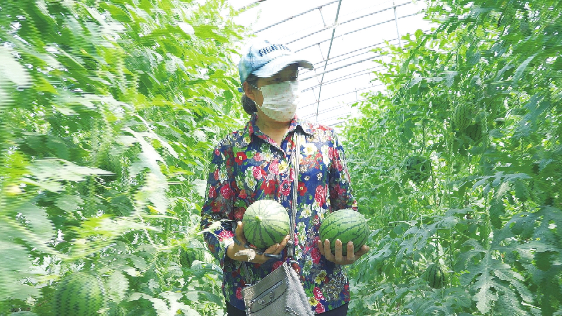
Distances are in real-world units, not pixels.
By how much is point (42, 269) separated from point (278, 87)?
1948 mm

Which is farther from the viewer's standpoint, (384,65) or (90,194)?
(384,65)

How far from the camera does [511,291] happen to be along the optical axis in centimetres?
172

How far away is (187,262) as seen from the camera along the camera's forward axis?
2.90m

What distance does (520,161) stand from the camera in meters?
1.81

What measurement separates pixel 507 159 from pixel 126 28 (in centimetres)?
146

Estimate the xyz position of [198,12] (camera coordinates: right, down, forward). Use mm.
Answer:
(-419, -742, 2170)

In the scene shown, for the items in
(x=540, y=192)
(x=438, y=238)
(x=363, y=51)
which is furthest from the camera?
(x=363, y=51)

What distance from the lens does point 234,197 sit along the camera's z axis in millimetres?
2074

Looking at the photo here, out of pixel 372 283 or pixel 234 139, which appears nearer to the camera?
pixel 234 139

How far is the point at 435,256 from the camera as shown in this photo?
3838mm

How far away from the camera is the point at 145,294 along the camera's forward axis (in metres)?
1.61

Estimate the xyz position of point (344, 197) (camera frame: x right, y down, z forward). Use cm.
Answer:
(32, 20, 215)

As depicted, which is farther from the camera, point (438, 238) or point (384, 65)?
point (384, 65)

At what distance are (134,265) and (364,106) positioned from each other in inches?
221

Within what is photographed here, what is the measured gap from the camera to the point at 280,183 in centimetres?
195

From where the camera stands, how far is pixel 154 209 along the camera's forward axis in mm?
1056

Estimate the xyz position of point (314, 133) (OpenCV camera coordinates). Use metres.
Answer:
(0.16, -0.12, 2.07)

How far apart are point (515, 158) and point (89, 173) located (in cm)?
154

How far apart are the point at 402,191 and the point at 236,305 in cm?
167

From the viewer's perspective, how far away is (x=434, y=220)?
2.48 m

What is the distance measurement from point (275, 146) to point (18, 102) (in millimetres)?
1274

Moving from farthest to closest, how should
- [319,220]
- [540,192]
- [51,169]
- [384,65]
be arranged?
1. [384,65]
2. [319,220]
3. [540,192]
4. [51,169]
